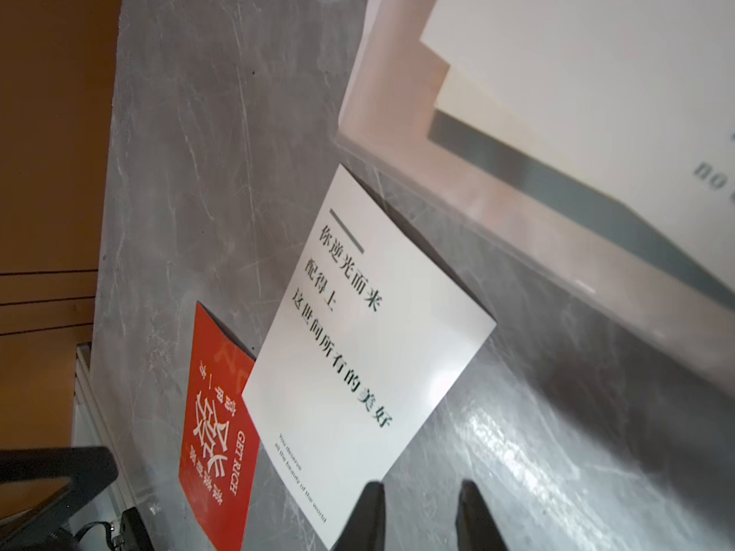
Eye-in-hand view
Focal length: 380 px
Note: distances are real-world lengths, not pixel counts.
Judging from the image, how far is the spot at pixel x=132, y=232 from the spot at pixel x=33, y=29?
Around 16.1 cm
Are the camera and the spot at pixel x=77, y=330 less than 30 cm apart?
No
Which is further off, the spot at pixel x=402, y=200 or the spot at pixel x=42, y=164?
The spot at pixel x=42, y=164
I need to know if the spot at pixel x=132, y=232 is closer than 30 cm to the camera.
No
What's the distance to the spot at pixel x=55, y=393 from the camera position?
Around 54.3 cm
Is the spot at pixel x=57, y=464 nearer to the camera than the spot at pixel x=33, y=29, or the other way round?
The spot at pixel x=57, y=464
